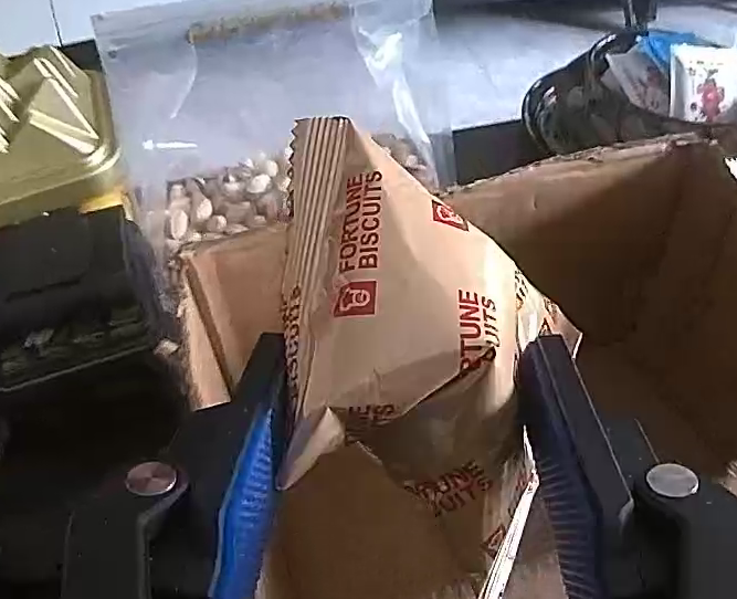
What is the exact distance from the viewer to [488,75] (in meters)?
1.308

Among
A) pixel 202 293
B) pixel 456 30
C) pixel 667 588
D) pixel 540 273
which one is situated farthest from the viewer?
pixel 456 30

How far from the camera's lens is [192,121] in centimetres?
39.6

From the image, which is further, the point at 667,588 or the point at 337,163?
the point at 337,163

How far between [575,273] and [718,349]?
0.277 ft

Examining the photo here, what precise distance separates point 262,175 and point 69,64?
152 mm

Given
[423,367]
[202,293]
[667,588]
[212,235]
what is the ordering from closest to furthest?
1. [667,588]
2. [423,367]
3. [202,293]
4. [212,235]

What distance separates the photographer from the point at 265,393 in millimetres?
104

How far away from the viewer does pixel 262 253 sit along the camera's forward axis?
0.826 ft

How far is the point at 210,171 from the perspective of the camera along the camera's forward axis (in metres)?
0.434

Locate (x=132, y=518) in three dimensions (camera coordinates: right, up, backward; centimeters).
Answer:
(-2.8, -2.7, -7.6)

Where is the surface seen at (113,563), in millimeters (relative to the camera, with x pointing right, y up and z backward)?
(-29, -31, -69)

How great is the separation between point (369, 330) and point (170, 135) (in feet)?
1.094

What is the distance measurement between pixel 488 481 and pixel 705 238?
0.233m

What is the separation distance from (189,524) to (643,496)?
0.183 feet

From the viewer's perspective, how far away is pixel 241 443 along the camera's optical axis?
0.092 metres

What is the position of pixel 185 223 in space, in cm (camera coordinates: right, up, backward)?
(-12.1, 4.7, -43.6)

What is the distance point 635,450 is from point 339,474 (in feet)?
0.849

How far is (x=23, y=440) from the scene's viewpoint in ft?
1.160

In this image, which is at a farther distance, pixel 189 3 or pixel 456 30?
pixel 456 30

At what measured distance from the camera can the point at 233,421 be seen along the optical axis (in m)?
0.097

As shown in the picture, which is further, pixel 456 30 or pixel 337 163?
pixel 456 30

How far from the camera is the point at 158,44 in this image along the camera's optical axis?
35.4 centimetres
